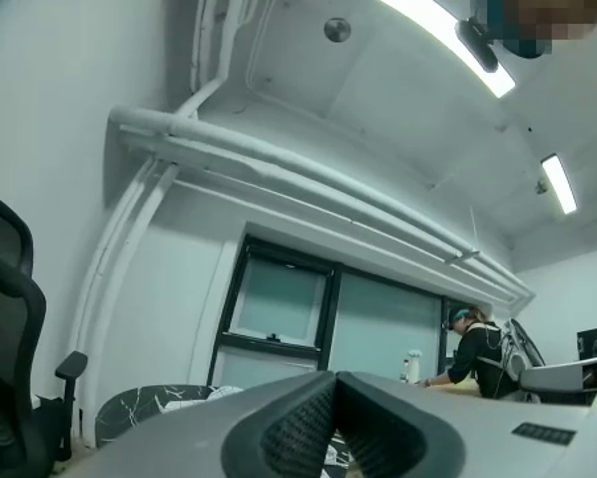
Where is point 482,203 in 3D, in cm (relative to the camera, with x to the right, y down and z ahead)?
(275.3, -65.4, 229.9)

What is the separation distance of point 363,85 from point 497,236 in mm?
3447

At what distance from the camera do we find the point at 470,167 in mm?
1955

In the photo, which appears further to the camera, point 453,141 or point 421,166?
point 421,166

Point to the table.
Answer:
[150,401]

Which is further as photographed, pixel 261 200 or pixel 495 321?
pixel 495 321

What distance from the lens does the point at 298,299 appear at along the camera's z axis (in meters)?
1.74

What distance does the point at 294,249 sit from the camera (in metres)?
1.84

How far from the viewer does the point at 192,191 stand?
59.19 inches

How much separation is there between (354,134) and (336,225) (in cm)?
115.7

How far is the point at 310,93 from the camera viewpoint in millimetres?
1913

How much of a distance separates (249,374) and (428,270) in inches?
80.95

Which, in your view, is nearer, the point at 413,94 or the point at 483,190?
the point at 413,94

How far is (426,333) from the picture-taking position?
1943 millimetres

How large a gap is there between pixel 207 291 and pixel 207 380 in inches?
28.13

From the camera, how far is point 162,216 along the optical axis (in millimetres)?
1369

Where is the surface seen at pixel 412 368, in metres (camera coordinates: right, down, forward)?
(0.832, 0.963, 1.139)

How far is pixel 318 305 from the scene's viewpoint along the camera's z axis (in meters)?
1.77
